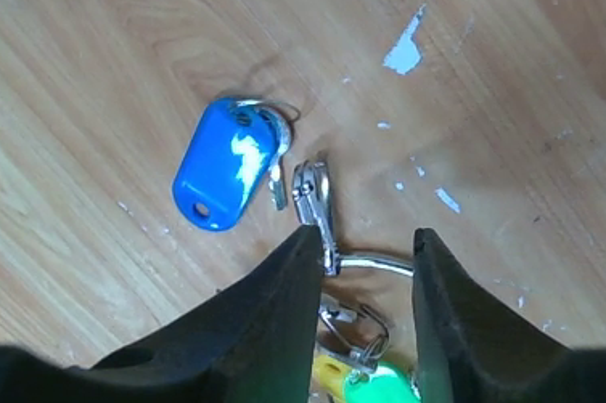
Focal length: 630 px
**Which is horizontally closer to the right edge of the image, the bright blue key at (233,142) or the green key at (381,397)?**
the green key

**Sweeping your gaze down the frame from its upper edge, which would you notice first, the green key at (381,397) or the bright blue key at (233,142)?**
the bright blue key

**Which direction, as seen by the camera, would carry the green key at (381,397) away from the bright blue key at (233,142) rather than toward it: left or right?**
right

